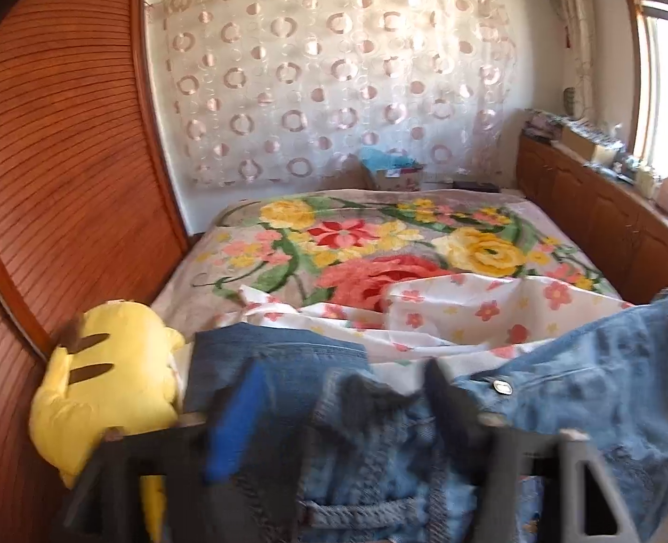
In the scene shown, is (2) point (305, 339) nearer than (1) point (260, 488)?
No

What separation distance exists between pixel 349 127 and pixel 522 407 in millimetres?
1727

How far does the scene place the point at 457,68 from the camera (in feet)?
4.366

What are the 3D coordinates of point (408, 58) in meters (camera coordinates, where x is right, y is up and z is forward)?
(0.421, 1.251, 1.329)

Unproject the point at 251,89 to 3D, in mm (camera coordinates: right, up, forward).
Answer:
(-480, 1066, 1418)

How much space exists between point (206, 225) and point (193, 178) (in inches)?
14.20

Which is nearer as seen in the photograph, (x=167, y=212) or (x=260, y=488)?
(x=260, y=488)

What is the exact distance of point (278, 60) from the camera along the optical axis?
52.17 inches

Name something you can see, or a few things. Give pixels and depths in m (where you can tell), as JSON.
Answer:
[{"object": "yellow plush toy", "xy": [109, 366], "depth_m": 0.333}, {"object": "wooden wardrobe", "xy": [43, 164]}]

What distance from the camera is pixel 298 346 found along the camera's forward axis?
0.199 meters

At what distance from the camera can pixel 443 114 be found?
152.3cm

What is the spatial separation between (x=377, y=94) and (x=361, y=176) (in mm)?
534

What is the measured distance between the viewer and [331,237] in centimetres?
90.7

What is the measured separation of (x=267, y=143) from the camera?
1618 millimetres

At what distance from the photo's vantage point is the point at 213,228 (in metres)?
1.011

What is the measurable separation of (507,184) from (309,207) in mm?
1555

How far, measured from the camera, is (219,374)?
17.6cm
